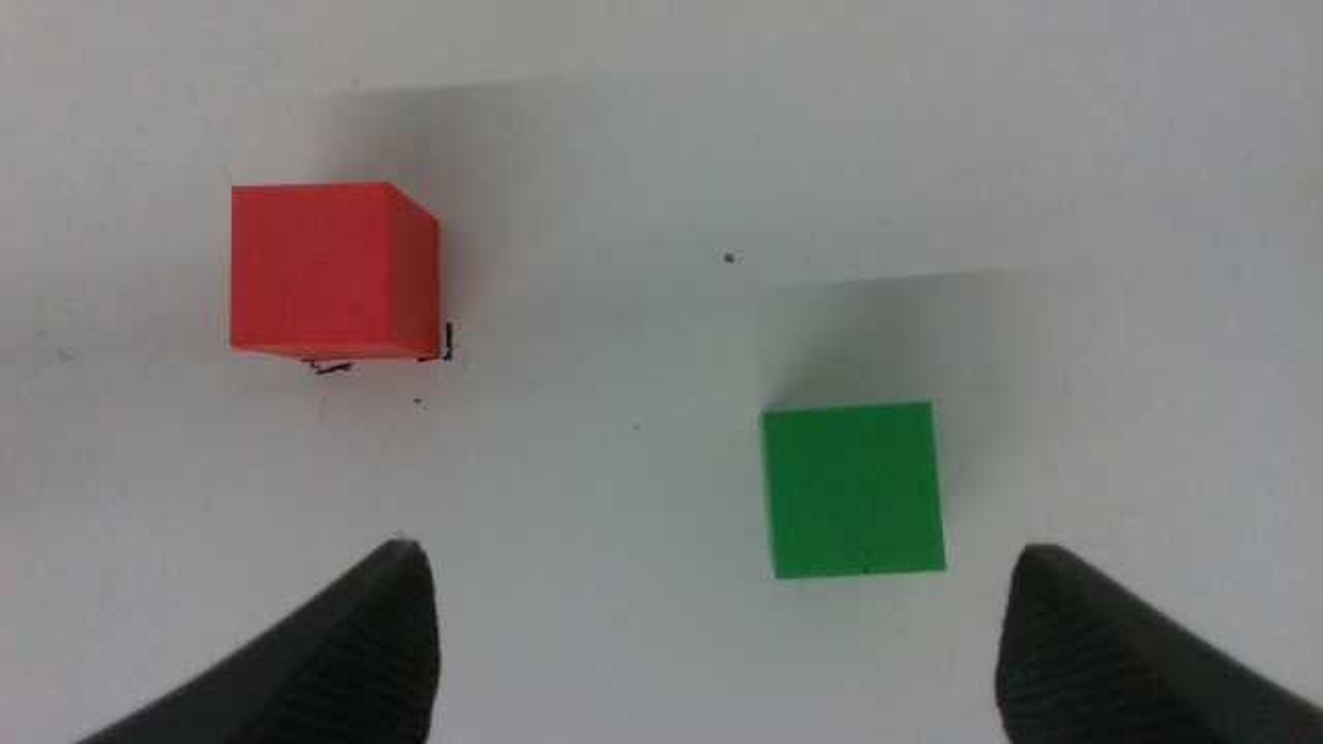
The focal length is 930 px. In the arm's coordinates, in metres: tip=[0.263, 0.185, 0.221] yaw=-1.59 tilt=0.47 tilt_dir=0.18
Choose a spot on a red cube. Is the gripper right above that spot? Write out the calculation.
Red cube: pixel (333, 265)
Where the gripper would land: (741, 526)
Gap right in the image ≈ -0.114 m
Gap up in the image ≈ 0.076 m
Image right, in the arm's axes = (cos(yaw), sin(yaw)) = (cos(-1.59), sin(-1.59)) = (-0.019, -1.000)
Image up, in the arm's axes = (-sin(yaw), cos(yaw)) = (1.000, -0.019)
Move = gap right × image right + gap up × image up = -0.114 × (-0.019, -1.000) + 0.076 × (1.000, -0.019) = (0.078, 0.113) m
Goal = tip + move = (0.263, 0.185) + (0.078, 0.113) = (0.341, 0.298) m
Distance to move = √(0.078² + 0.113²) = 0.137 m
Lined up (within 0.02 m)? 0.137 ≥ 0.02, so no
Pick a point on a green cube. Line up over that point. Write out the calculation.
Green cube: pixel (852, 490)
Where the gripper would land: (741, 526)
Gap right in the image ≈ 0.033 m
Gap up in the image ≈ 0.014 m
Image right, in the arm's axes = (cos(yaw), sin(yaw)) = (cos(-1.59), sin(-1.59)) = (-0.019, -1.000)
Image up, in the arm's axes = (-sin(yaw), cos(yaw)) = (1.000, -0.019)
Move = gap right × image right + gap up × image up = 0.033 × (-0.019, -1.000) + 0.014 × (1.000, -0.019) = (0.013, -0.033) m
Goal = tip + move = (0.263, 0.185) + (0.013, -0.033) = (0.276, 0.152) m
Distance to move = √(0.013² + (-0.033)²) = 0.035 m
Lined up before moving (within 0.02 m)? 0.035 ≥ 0.02, so no
